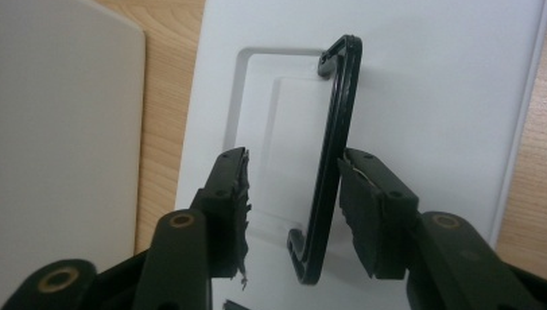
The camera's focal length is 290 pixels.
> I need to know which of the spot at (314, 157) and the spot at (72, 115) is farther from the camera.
the spot at (72, 115)
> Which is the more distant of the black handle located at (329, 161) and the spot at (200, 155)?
the spot at (200, 155)
